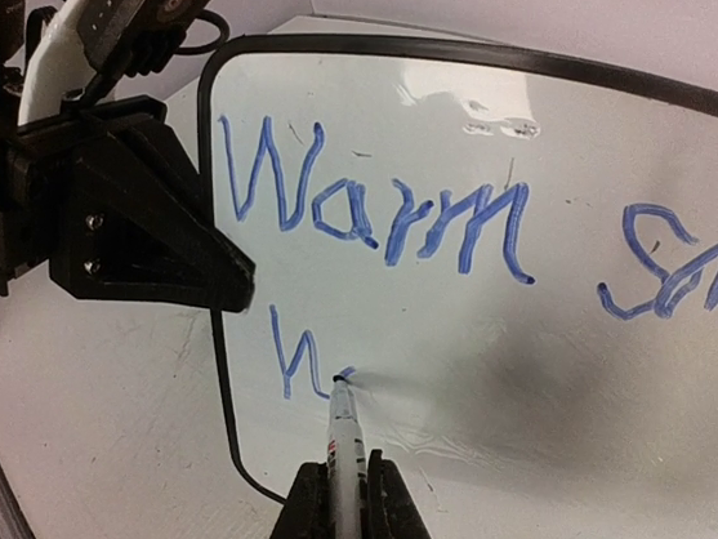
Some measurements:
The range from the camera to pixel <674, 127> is 80 mm.
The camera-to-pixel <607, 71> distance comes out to 83 mm.
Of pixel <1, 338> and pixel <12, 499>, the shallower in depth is pixel <12, 499>.
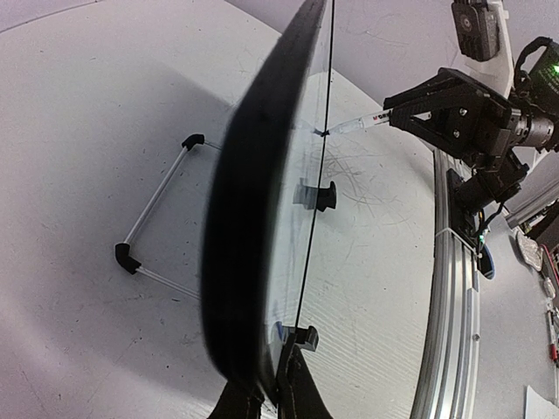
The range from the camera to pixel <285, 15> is 601 mm.
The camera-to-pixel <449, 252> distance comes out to 397 mm.
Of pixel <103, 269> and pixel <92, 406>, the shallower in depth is pixel <92, 406>.
